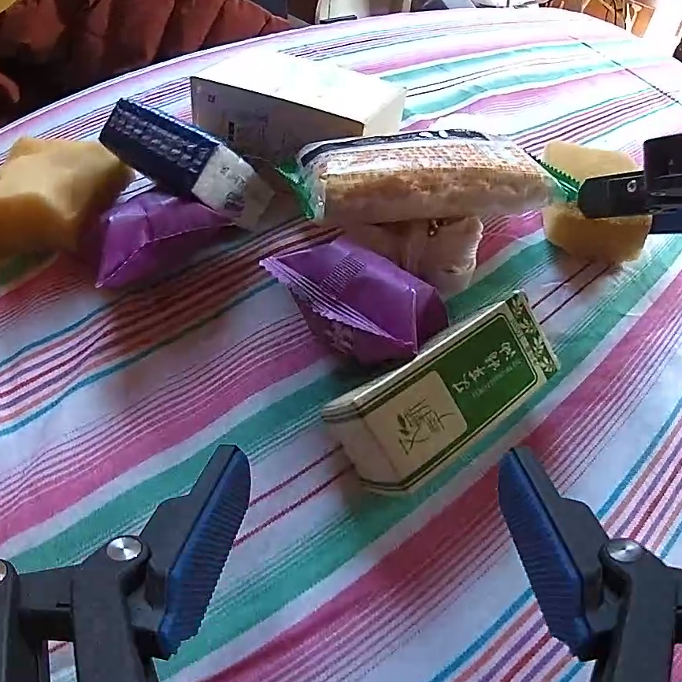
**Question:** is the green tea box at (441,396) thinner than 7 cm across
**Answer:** yes

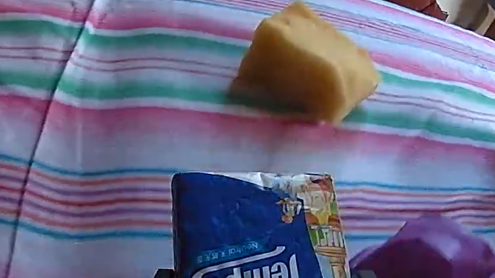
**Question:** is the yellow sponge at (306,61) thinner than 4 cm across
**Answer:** no

